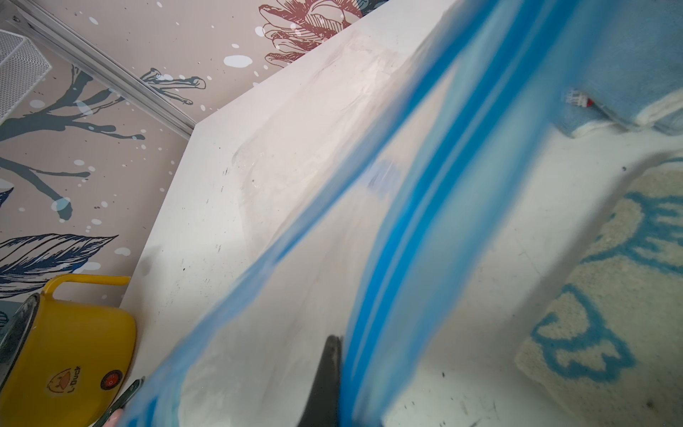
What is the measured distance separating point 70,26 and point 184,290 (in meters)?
0.579

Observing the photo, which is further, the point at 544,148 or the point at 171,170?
the point at 171,170

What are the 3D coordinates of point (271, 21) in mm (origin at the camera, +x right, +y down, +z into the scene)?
(-130, -339, 458)

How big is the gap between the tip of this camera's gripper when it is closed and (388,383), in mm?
112

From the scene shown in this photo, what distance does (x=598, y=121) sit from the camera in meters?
0.164

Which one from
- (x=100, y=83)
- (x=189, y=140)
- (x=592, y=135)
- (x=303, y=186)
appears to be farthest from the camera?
(x=189, y=140)

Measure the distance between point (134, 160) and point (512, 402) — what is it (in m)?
0.781

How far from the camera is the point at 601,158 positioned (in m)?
0.162

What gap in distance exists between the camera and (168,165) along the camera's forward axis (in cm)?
64.8

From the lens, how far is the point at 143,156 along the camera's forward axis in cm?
60.2

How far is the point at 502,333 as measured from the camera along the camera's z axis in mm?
154

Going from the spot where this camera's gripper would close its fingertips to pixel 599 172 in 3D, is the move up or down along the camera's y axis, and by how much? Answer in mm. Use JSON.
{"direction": "up", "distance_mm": 75}

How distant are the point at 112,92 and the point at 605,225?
859 mm

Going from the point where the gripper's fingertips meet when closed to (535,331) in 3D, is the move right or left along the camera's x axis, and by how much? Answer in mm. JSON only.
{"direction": "right", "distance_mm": 109}

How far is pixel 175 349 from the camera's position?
32.6cm

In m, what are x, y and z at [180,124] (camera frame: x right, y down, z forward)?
(-0.439, -0.222, 0.660)

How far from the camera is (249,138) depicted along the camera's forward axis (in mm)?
455

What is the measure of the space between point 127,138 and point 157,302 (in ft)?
1.356

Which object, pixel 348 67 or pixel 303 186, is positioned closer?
pixel 303 186

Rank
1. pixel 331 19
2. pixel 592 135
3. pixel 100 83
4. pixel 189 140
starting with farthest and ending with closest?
pixel 189 140 → pixel 100 83 → pixel 331 19 → pixel 592 135

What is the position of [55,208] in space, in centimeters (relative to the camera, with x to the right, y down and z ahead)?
(-55.4, -0.3, 46.6)

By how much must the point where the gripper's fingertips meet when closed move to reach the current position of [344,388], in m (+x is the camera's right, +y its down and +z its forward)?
(0.001, -0.004, -0.028)

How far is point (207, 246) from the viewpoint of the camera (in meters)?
0.385

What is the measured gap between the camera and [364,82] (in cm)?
33.4

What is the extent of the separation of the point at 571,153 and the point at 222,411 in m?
0.373

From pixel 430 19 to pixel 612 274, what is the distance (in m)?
0.326

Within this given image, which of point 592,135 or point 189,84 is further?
point 189,84
